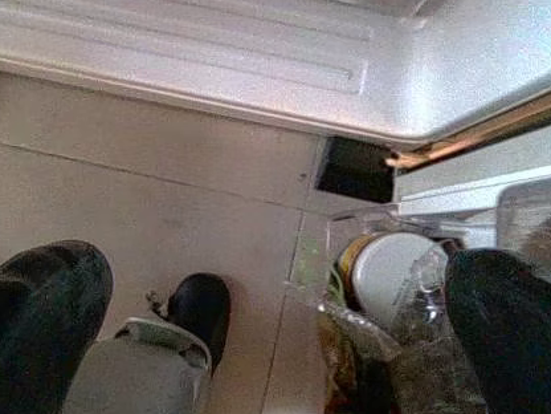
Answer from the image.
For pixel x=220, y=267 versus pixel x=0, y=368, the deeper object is pixel x=220, y=267.
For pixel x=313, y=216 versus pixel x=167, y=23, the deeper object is pixel x=313, y=216.
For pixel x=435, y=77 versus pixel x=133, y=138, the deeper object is pixel x=133, y=138.
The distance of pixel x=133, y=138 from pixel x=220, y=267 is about 186 mm.
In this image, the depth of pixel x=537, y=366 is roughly 79 mm.
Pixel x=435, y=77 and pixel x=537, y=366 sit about 485 mm from each other.
